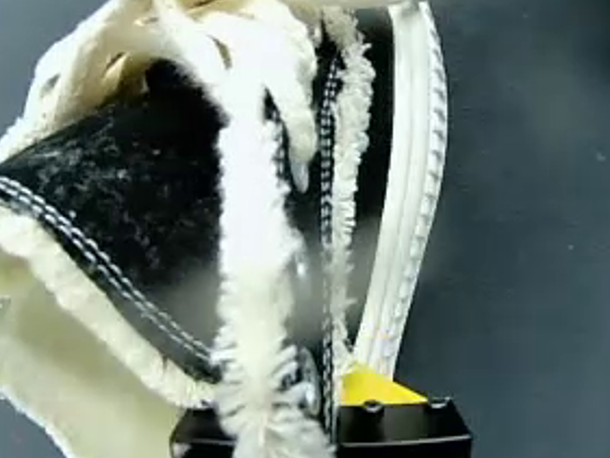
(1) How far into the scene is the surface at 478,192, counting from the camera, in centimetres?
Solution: around 16.7cm
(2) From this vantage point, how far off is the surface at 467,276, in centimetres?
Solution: around 16.6cm
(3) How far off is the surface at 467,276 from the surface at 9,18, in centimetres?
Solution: around 28.7cm
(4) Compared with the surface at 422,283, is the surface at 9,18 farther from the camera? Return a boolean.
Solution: true
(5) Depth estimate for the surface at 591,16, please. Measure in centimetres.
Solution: around 16.1cm
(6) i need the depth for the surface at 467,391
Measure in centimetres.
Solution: around 16.3cm
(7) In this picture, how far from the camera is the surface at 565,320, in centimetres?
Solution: around 15.8cm
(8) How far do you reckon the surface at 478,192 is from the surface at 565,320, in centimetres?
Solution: around 6.4cm
